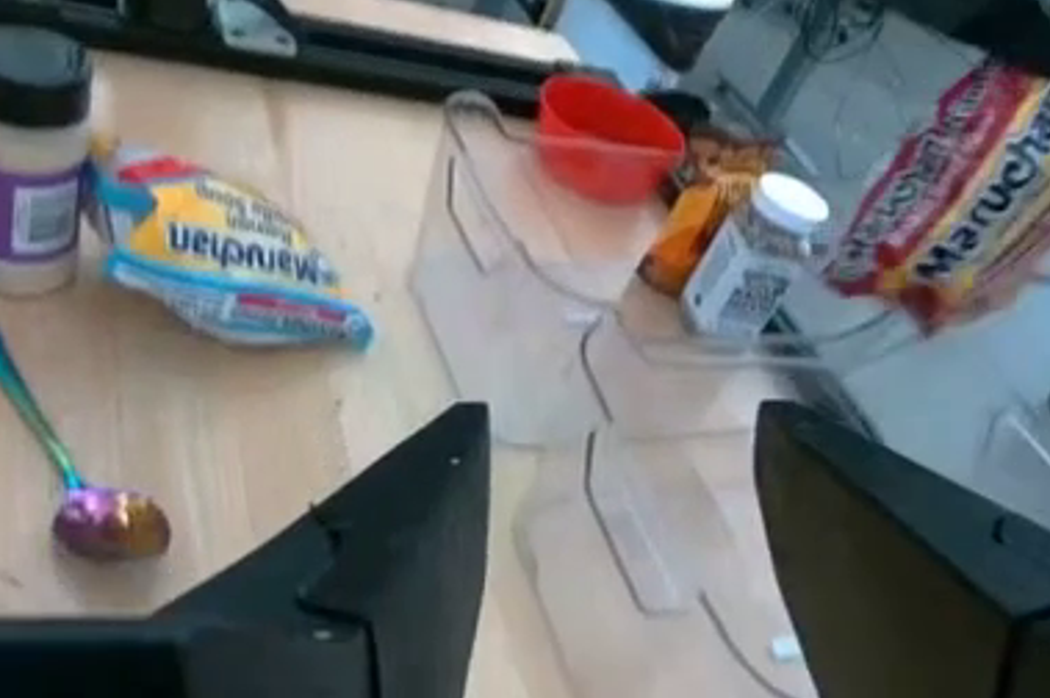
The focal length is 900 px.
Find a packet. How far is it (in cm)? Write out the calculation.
Location: (211, 250)
Edge pixels: (90, 192), (373, 334)
Size in pixels = √((373 - 90)² + (334 - 192)²) = 317 px
Real size ≈ 14.3 cm
Depth = focal length · real size / size in pixels = 900 · 14.3 / 317 = 40.6 cm
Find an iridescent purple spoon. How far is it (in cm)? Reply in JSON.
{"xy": [114, 527], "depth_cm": 31.8}
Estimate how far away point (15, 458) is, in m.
0.338
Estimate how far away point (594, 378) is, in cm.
33.6
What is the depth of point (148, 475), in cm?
35.4
